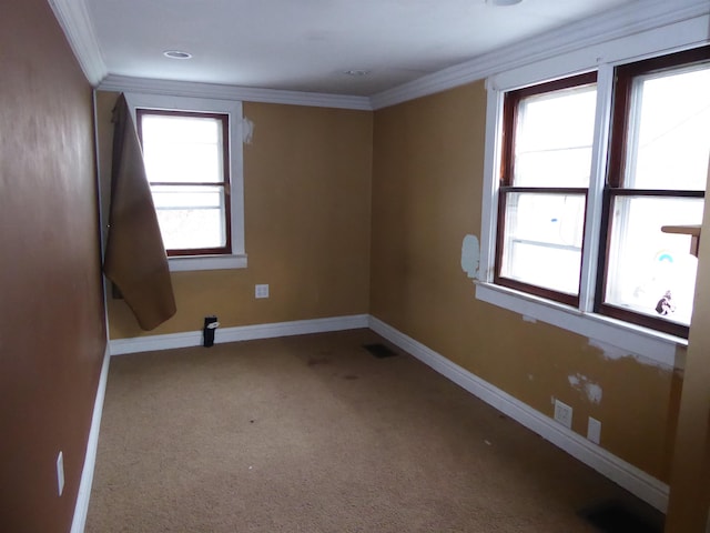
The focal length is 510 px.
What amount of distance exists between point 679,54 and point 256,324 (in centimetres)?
371

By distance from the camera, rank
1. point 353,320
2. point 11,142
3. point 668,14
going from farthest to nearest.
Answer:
point 353,320 > point 668,14 > point 11,142

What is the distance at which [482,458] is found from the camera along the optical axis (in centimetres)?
271

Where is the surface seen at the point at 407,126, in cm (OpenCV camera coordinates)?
(43, -116, 419)

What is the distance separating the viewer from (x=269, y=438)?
2904 millimetres

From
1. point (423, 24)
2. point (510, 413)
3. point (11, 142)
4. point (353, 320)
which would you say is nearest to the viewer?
point (11, 142)

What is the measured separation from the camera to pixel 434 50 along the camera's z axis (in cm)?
302

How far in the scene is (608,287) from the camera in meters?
2.58

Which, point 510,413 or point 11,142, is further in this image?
point 510,413

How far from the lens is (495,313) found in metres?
3.28

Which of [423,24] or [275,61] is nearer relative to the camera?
[423,24]

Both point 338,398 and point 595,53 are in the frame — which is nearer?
point 595,53

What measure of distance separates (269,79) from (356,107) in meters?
1.03

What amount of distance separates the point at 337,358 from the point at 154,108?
2.51 meters

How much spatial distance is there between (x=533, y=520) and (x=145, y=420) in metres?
2.24

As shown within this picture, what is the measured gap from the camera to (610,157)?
2.47 m

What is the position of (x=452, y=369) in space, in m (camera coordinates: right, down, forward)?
(0.72, 0.76, 3.75)

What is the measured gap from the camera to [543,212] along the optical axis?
3000 millimetres

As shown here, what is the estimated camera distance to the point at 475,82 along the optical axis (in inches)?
131

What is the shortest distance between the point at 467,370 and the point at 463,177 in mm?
1354

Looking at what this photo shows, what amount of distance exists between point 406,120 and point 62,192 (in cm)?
280

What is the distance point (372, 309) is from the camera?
5.04 metres

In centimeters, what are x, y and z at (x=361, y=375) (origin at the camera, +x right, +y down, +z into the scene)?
(5, 83, 385)
